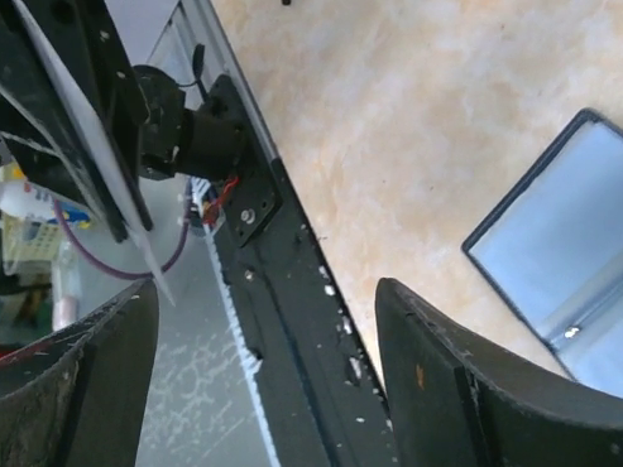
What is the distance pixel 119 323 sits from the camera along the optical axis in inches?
4.19

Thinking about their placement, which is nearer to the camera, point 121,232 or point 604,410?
point 604,410

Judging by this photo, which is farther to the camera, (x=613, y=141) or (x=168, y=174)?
(x=168, y=174)

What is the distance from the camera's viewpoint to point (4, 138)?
0.684 feet

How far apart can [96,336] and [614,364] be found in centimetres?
24.2

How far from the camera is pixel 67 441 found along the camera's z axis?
3.16 inches

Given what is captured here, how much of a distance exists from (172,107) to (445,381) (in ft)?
1.367

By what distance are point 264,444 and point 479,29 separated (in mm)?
349

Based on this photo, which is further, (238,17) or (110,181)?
(238,17)

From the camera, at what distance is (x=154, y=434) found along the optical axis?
1.930 ft

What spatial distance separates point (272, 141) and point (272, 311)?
0.523 ft

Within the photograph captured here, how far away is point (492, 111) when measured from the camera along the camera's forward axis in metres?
0.335

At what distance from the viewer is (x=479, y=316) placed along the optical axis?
0.323 metres

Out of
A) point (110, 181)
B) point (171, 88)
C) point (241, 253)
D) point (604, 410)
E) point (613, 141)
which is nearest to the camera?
point (604, 410)

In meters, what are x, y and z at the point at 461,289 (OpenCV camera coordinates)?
(0.090, 0.034, 0.335)

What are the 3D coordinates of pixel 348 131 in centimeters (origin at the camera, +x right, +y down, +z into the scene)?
(2.8, -8.1, 43.3)

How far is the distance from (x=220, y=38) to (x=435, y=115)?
1.114 feet

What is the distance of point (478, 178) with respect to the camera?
33.6 cm

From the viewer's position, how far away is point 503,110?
1.080 feet

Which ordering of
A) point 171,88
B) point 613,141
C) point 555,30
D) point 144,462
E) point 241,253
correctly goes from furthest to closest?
point 144,462 → point 241,253 → point 171,88 → point 555,30 → point 613,141

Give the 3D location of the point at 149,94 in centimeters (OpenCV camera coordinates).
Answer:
(-13.5, -11.6, 44.3)

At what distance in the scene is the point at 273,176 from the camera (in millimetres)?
494

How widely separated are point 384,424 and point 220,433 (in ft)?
0.641
